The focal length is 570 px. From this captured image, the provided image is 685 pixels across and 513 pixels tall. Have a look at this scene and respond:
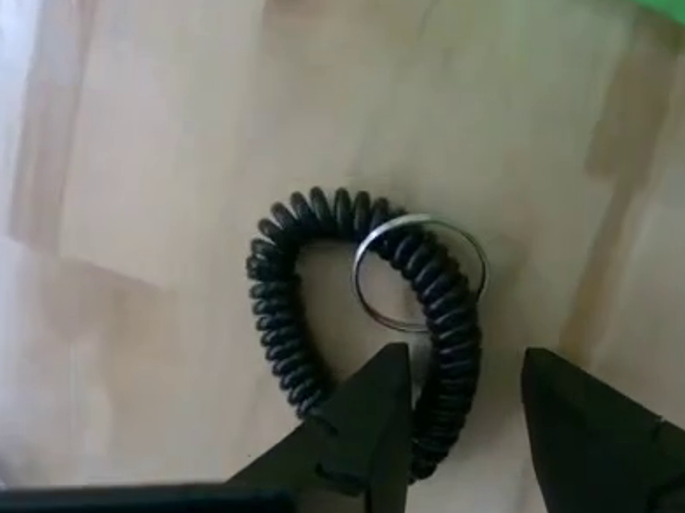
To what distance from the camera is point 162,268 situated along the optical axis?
4.54 inches

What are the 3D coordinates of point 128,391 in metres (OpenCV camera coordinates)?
(-0.042, 0.027, 0.120)

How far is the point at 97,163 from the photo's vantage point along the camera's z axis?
115 millimetres

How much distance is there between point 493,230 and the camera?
0.099m

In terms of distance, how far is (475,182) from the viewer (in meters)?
0.099

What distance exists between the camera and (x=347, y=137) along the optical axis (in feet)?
0.340

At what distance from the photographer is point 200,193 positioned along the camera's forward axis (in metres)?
0.111

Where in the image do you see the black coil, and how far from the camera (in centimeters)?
(451, 382), 9.9 centimeters

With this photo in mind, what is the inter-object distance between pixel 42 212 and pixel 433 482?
93 millimetres

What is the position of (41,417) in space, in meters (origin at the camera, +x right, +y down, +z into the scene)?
(-0.062, 0.034, 0.126)

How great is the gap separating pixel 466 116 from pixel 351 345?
48mm

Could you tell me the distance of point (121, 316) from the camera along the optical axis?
0.119m

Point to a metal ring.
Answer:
(354, 277)

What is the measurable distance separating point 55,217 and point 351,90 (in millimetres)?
63

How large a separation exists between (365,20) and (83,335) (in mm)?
82

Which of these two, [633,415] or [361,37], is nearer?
[633,415]

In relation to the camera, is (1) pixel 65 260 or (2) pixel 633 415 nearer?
(2) pixel 633 415

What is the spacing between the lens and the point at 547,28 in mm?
93

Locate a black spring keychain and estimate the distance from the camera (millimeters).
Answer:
(367, 319), 109 millimeters
